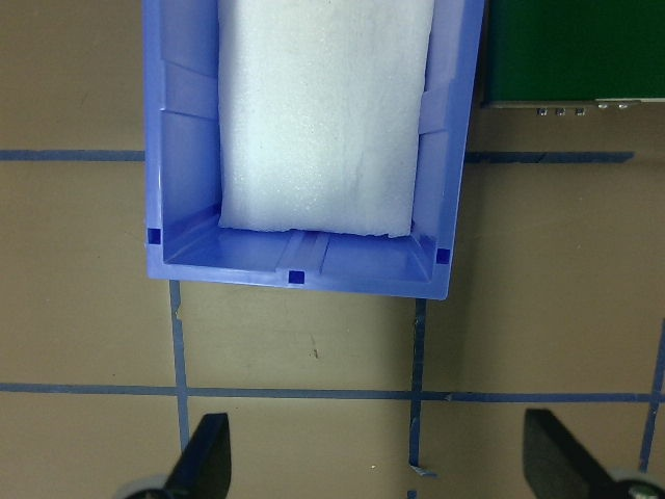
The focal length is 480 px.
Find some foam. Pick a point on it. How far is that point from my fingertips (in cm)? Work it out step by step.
Where the fingertips would meet: at (372, 424), depth ≈ 16.0 cm
Foam: at (322, 77), depth ≈ 38.2 cm
Forward = object depth − fingertip depth = 38.2 − 16.0 = 22.2 cm
Right of the fingertips ≈ -2.2 cm
Down from the fingertips ≈ -19.5 cm
Distance = √(forward² + right² + down²) = √(22.2² + (-2.2)² + (-19.5)²) = 29.6 cm
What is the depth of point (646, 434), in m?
0.49
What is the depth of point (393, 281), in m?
0.32
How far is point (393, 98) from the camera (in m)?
0.38
